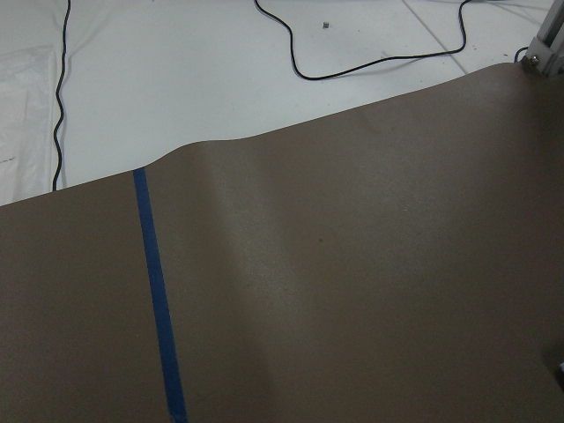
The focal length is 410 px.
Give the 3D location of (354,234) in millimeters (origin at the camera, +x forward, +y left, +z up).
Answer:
(300, -53, -15)

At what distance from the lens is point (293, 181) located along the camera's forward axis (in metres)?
0.329

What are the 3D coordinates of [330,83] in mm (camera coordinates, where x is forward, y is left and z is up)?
(544, -63, 173)

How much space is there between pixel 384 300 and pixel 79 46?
1.946ft

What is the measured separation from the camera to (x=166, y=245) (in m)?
0.304

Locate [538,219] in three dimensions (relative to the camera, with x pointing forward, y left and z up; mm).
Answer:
(298, -186, -4)

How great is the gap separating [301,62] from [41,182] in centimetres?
36.6

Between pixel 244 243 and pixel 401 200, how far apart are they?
12.4 centimetres

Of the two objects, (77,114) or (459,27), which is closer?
(77,114)

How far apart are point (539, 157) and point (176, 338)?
308 millimetres

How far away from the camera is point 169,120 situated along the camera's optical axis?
52.4cm

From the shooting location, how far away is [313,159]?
13.36 inches

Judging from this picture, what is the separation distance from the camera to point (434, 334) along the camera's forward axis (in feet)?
0.850

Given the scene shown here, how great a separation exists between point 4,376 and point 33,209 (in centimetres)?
13.0

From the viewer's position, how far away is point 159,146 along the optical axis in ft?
1.642

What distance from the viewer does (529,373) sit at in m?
0.244

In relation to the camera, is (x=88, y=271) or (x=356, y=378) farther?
(x=88, y=271)

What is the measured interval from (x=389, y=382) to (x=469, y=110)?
242 millimetres

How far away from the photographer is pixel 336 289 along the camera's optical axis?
0.279 meters

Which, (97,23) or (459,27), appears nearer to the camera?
(459,27)

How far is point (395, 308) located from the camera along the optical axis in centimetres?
26.9

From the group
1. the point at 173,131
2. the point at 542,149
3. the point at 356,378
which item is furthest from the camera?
the point at 173,131

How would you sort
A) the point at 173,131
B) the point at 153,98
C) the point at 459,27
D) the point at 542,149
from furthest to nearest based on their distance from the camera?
the point at 459,27, the point at 153,98, the point at 173,131, the point at 542,149
